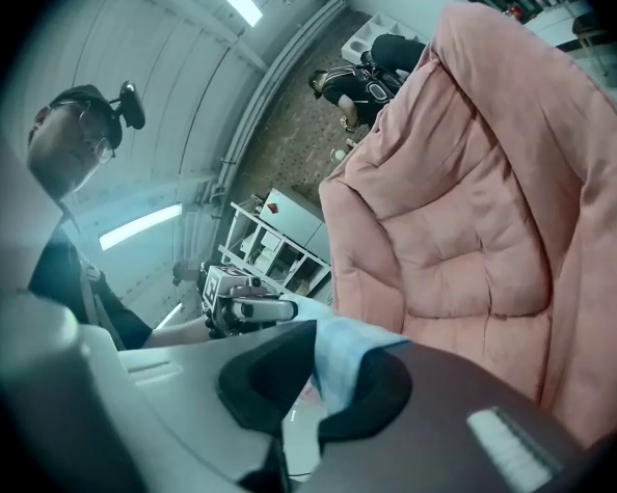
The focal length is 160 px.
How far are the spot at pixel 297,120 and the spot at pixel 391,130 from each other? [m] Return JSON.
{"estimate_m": 2.47}
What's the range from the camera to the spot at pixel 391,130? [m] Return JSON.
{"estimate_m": 0.25}
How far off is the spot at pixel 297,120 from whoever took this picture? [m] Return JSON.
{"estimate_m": 2.02}
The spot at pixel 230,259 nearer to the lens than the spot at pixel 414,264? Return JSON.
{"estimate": false}
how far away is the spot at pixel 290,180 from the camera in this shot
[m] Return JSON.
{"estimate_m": 2.49}
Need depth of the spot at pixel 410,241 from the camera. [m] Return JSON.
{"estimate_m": 0.35}
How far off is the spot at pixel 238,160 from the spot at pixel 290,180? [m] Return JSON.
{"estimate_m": 0.97}
